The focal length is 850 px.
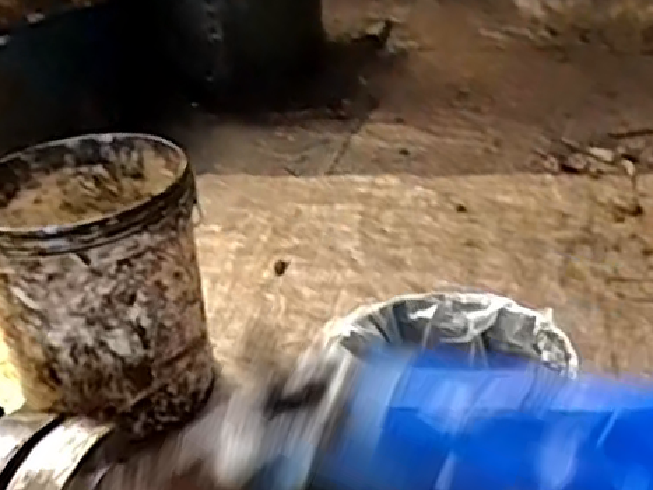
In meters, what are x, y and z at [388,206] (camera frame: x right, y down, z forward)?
(0.111, -0.069, 1.526)

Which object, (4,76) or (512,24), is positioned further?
(512,24)

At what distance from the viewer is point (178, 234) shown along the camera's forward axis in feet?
3.458

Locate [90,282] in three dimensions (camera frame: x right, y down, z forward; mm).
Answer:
(-276, 43, 991)

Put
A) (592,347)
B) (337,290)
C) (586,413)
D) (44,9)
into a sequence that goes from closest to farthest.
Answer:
1. (586,413)
2. (592,347)
3. (337,290)
4. (44,9)

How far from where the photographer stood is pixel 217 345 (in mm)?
1280

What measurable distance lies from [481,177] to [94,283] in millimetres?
795

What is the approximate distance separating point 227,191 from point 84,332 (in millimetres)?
693

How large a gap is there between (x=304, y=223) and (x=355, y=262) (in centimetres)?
15.5

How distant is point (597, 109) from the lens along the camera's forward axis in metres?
1.584

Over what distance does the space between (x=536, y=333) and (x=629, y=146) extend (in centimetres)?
63.5

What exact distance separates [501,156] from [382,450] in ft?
4.253

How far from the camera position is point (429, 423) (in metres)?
0.356

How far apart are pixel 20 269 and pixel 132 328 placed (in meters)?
0.151

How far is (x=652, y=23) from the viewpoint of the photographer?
69.39 inches

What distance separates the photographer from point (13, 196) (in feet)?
3.776

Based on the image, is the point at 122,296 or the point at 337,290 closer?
the point at 122,296

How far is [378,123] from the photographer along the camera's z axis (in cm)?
176.4

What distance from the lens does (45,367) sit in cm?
104.8

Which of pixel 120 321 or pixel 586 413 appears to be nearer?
pixel 586 413

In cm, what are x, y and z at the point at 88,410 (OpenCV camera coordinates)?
(-30.1, 21.0, 107.3)

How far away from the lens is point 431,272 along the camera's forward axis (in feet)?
4.452

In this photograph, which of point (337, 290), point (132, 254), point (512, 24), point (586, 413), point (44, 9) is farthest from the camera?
point (512, 24)
